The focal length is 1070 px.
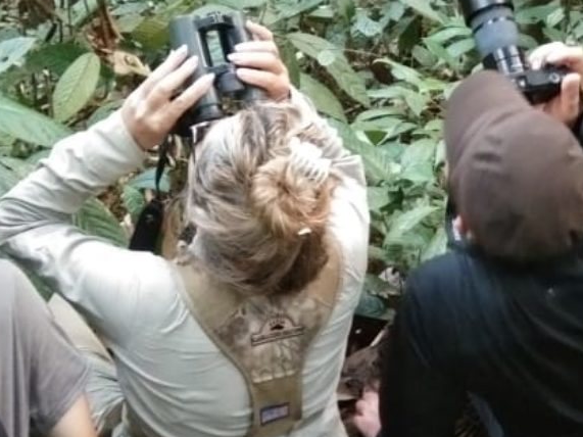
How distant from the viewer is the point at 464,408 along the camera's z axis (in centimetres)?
259

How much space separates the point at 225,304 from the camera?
1.86 meters

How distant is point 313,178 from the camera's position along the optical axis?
1778 millimetres

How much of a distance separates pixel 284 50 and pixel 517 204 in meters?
0.89

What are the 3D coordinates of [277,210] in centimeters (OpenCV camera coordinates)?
(-2, -1, 171)

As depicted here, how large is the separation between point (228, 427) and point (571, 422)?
29.4 inches

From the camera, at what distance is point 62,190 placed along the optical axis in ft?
6.44

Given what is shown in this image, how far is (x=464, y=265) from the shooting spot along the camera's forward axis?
6.98ft

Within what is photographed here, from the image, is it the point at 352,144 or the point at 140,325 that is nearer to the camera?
the point at 140,325

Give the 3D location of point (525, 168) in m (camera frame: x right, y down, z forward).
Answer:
(0.42, -0.09, 1.90)

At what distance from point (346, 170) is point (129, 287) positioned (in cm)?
55

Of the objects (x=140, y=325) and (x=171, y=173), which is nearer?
(x=140, y=325)

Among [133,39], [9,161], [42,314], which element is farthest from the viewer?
[133,39]

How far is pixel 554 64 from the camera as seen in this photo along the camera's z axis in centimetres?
234

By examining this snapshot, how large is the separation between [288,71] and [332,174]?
0.43 metres

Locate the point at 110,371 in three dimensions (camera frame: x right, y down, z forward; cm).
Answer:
(-39, 33, 239)

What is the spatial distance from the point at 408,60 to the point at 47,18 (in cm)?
138

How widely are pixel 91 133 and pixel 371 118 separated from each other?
4.08 feet

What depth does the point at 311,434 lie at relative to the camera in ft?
6.94

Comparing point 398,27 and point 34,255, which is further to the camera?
point 398,27

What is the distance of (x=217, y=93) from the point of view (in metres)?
2.01

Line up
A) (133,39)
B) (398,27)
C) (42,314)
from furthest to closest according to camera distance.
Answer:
1. (398,27)
2. (133,39)
3. (42,314)

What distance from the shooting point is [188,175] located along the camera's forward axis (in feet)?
6.34
